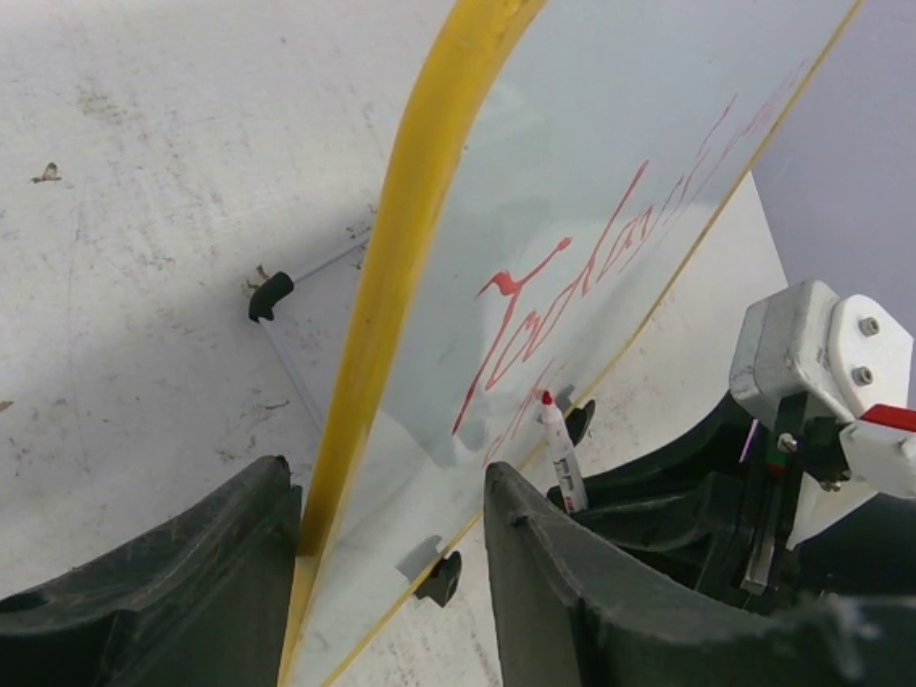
The depth of the white marker is 0.31 m.
The lateral move that lines the hand up with the white marker is 0.07 m right.
